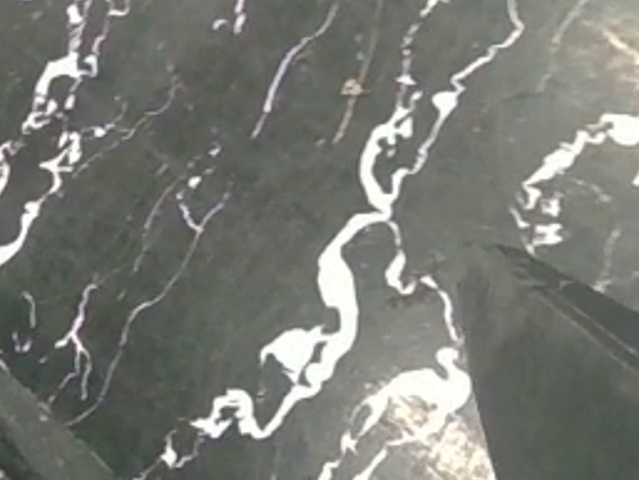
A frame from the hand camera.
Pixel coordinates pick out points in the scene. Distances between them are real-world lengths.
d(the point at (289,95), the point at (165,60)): 5.2 cm.
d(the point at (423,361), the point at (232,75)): 11.9 cm.
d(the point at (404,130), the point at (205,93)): 7.5 cm.
